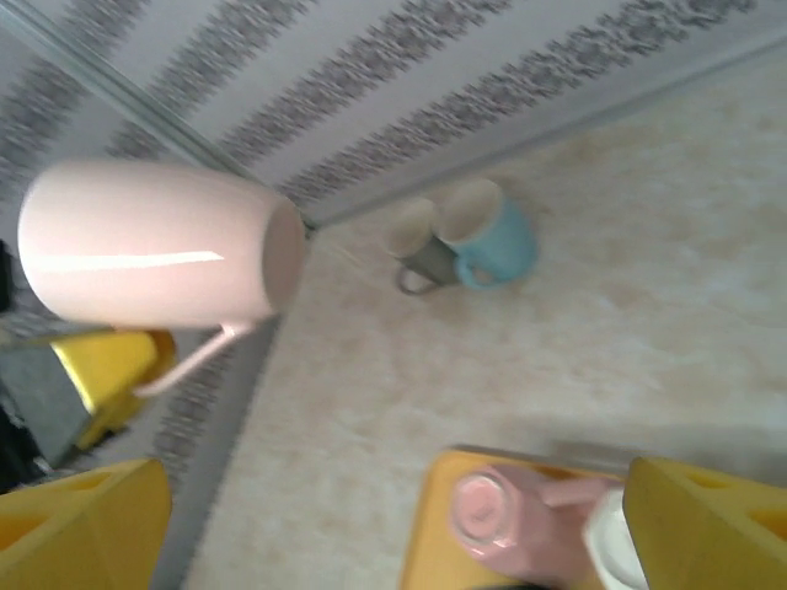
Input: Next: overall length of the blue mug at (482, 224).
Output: It measures roughly 4.8 in.
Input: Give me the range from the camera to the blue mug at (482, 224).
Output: Estimated at 21.4 in.
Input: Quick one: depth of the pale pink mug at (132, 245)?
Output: It's roughly 7.7 in from the lens.
